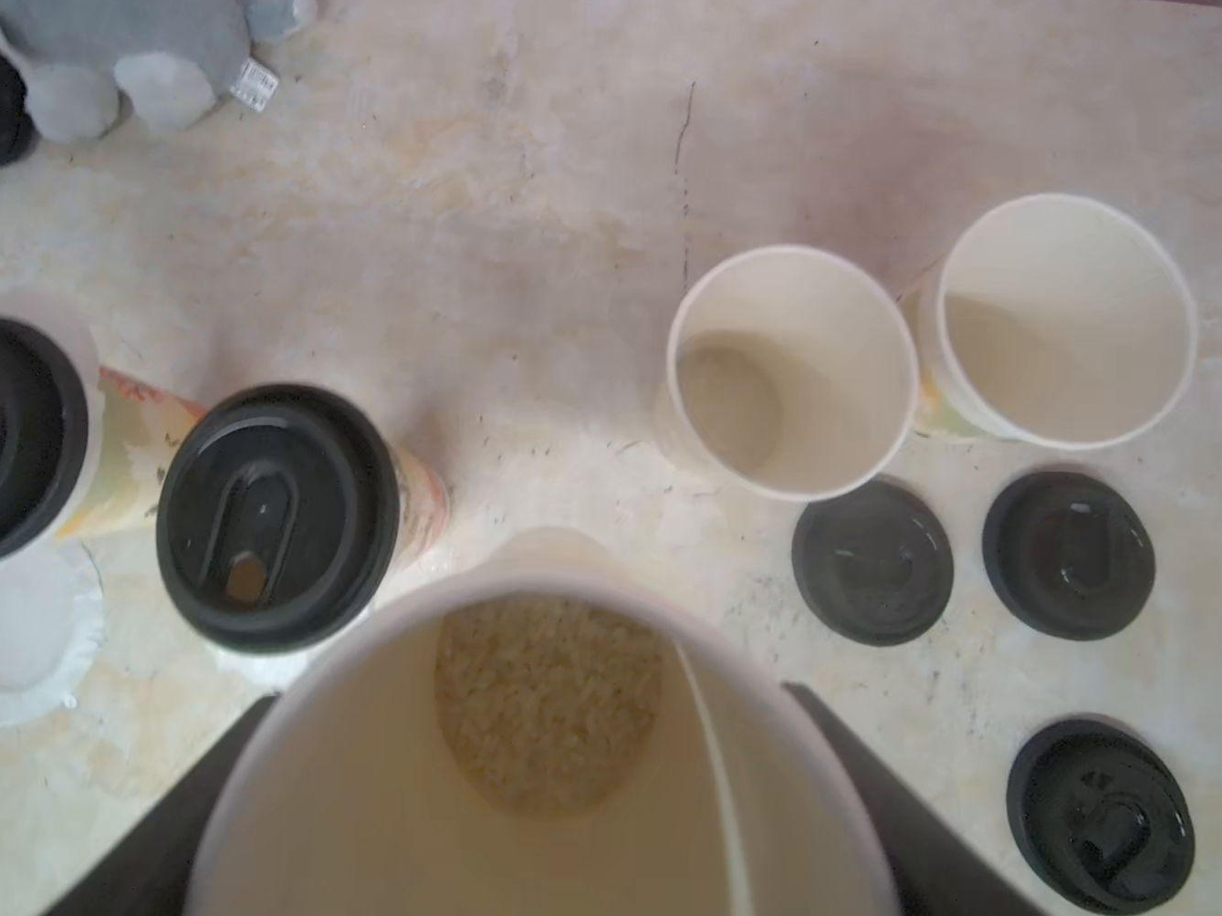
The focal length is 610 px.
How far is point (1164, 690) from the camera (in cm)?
35.3
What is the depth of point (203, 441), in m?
0.213
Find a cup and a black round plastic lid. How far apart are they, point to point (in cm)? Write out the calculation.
Cup: at (1100, 322), depth ≈ 22.7 cm
Black round plastic lid: at (1070, 561), depth ≈ 34.9 cm
Difference across the image ≈ 15.0 cm
Depth difference = 34.9 − 22.7 = 12.2 cm
Distance = √(difference across the image² + depth difference²) = √(15.0² + 12.2²) = 19.3 cm
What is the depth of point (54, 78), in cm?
39.2
